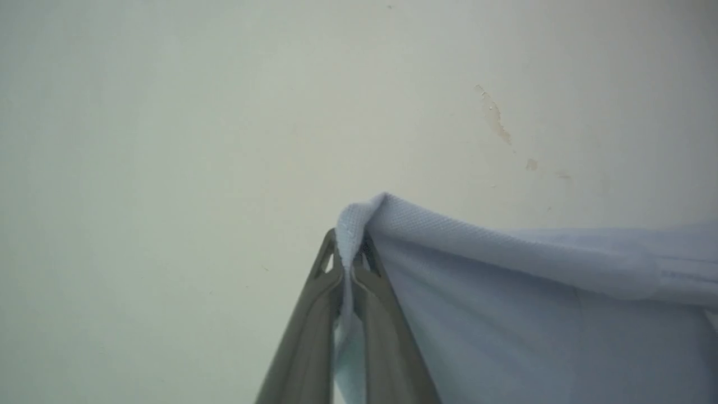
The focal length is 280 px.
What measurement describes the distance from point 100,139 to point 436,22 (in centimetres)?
53.7

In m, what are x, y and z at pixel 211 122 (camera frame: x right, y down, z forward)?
(-0.206, -0.104, 0.391)

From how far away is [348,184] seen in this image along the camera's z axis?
407mm

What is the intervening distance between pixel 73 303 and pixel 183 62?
369 mm

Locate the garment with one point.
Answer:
(533, 314)

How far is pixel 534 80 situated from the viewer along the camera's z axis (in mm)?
444

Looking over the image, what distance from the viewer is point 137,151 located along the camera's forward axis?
0.380 meters

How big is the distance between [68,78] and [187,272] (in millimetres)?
353

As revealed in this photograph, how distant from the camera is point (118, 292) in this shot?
357mm

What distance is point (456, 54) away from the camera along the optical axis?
443mm

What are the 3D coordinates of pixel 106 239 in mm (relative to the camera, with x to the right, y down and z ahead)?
(-338, 59, 362)

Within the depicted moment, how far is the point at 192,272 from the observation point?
35.7 centimetres

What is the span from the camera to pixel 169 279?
0.356 m

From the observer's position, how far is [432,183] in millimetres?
419

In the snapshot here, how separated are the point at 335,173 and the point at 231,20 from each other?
279mm

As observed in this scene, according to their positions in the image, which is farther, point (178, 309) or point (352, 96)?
point (352, 96)

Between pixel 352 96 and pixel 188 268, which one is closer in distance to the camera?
pixel 188 268
